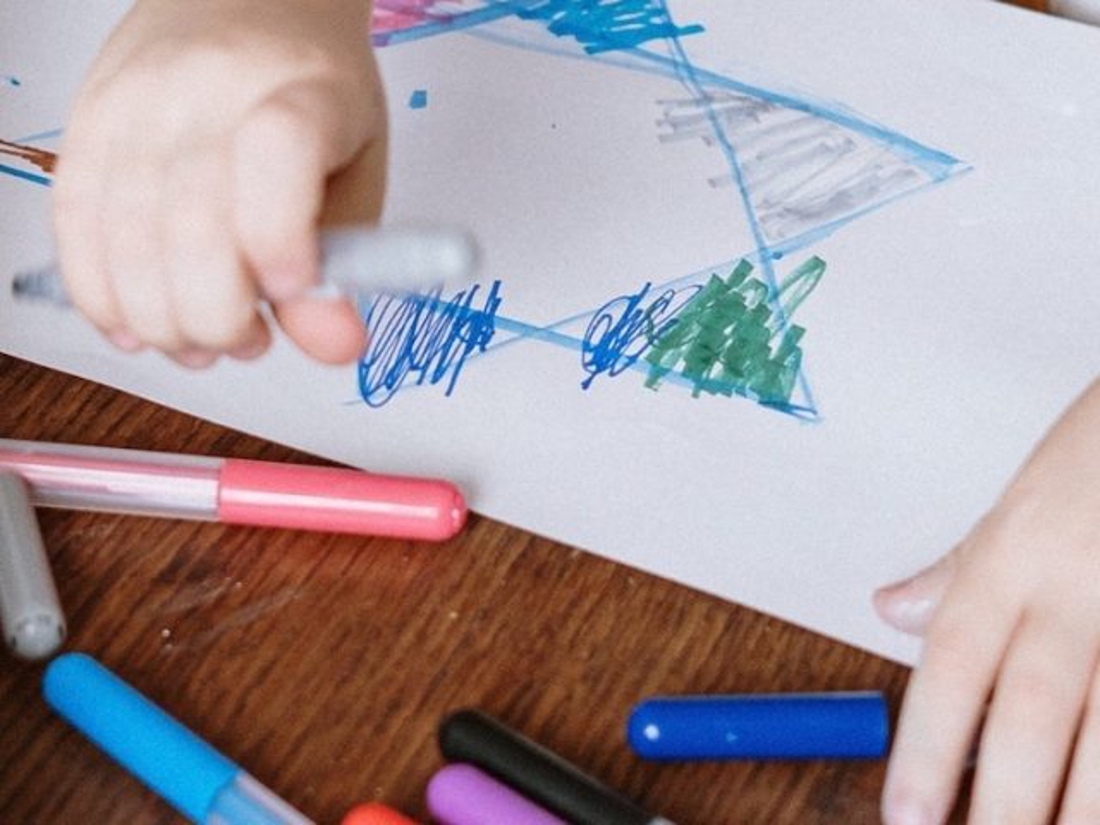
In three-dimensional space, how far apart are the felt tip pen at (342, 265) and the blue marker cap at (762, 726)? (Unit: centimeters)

The straight-line distance between the felt tip pen at (342, 265) and the blue marker cap at (762, 726) is 13.5 cm.

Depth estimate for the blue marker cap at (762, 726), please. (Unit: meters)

The blue marker cap at (762, 726) lies at roughly 0.552 m from the camera.

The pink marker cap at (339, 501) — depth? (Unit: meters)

From the lens, the pink marker cap at (339, 501) is about 0.597 m away.

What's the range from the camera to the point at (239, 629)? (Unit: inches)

The camera is separated from the point at (239, 629) by 22.9 in.

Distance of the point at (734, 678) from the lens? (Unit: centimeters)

From the viewpoint of this photo, the point at (734, 678) is 57.3 cm away.

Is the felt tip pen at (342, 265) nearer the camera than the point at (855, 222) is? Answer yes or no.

yes

